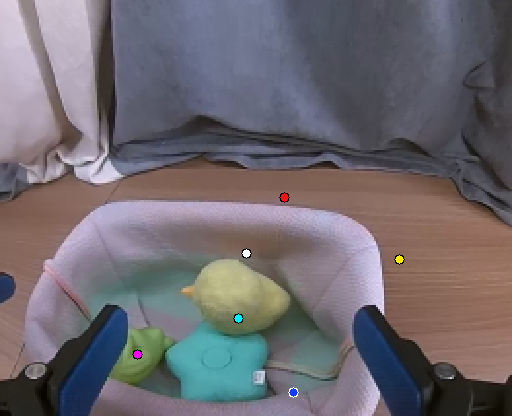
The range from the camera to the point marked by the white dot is 23.4 cm.
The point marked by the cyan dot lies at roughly 18.3 cm from the camera.
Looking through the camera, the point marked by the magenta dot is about 17.8 cm away.
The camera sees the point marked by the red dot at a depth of 39.6 cm.
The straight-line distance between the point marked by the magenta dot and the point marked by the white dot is 11.2 cm.
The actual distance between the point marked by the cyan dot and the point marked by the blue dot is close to 7.6 cm.
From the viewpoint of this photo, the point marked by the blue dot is 19.3 cm away.
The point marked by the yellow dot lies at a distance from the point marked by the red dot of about 16.7 cm.
